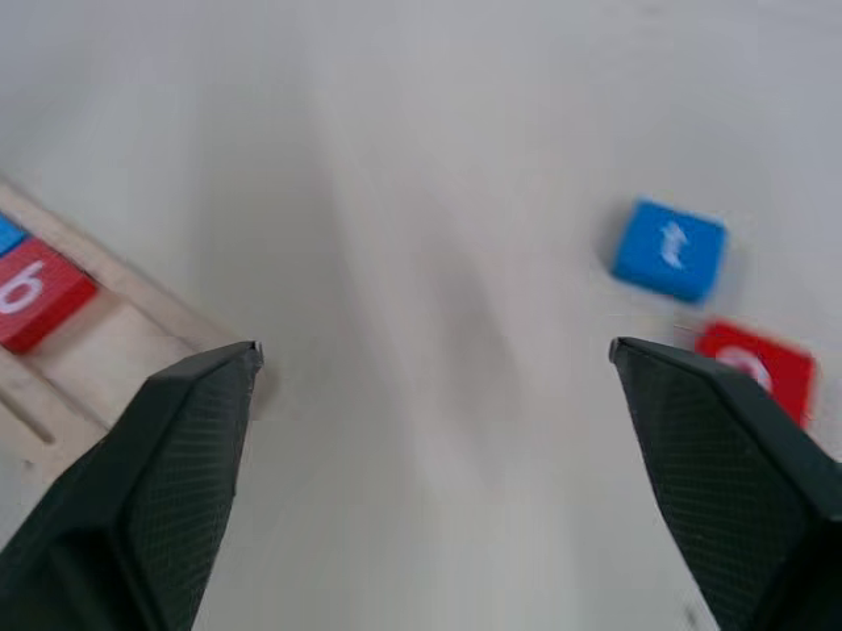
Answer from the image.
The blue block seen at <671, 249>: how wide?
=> roughly 0.032 metres
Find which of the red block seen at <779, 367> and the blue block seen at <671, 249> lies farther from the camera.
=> the blue block
